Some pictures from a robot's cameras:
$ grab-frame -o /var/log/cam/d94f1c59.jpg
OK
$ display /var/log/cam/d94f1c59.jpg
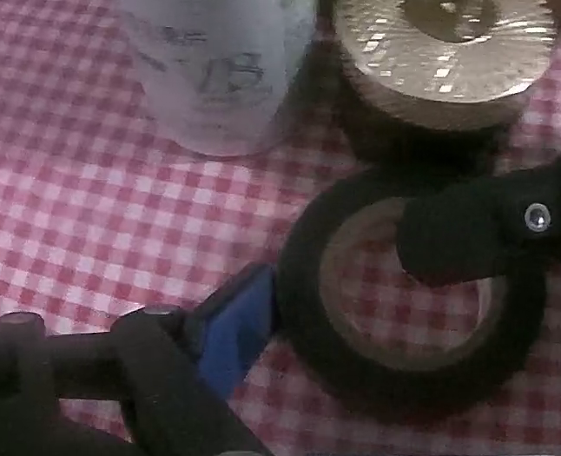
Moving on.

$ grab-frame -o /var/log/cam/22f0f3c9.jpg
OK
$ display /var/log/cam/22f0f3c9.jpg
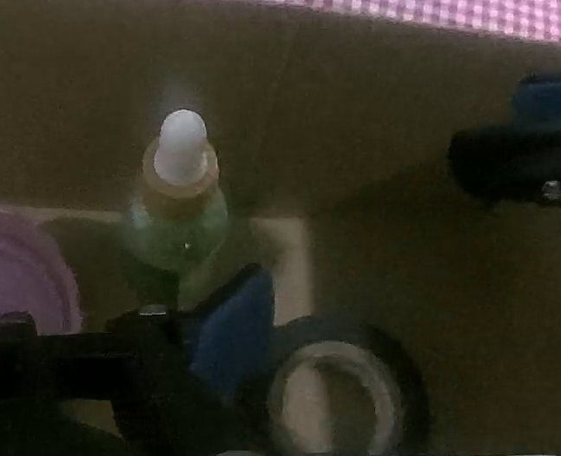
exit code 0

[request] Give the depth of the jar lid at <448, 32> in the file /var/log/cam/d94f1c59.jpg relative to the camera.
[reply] I'd say 148 mm.
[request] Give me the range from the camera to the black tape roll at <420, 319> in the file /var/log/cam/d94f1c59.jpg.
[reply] Approximately 155 mm.
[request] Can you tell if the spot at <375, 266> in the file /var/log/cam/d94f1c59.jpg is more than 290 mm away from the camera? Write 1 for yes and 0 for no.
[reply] 0
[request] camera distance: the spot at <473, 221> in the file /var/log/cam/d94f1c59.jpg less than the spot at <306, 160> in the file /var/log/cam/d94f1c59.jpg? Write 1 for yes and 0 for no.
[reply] 1
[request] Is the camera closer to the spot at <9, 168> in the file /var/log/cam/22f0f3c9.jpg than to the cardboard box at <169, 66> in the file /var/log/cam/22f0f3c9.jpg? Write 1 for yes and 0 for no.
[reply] 0
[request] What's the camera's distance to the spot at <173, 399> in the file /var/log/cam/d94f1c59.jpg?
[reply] Maybe 83 mm.
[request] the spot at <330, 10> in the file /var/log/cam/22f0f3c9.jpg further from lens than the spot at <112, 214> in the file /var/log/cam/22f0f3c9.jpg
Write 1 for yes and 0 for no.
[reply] 0
